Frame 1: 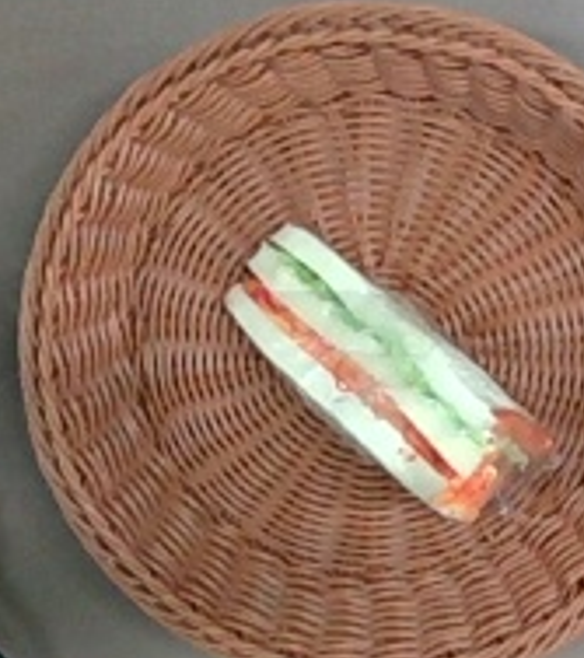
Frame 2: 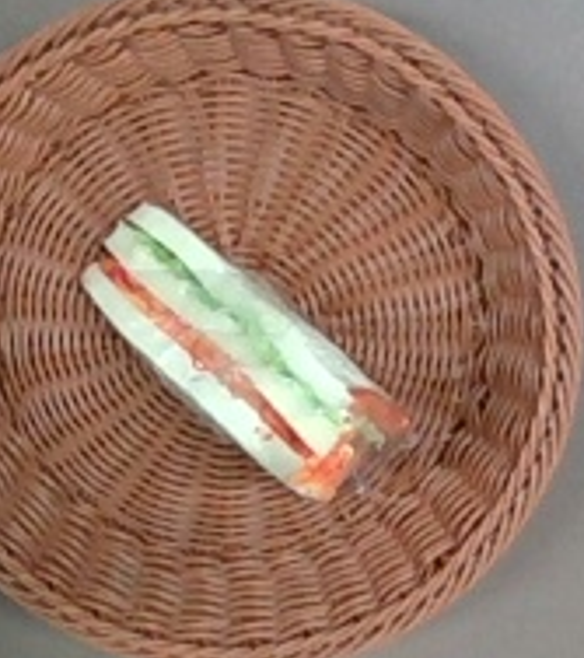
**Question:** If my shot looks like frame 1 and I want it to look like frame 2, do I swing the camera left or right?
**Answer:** Right.

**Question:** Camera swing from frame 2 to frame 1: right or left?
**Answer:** Left.

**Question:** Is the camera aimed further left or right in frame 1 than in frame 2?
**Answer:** Left.

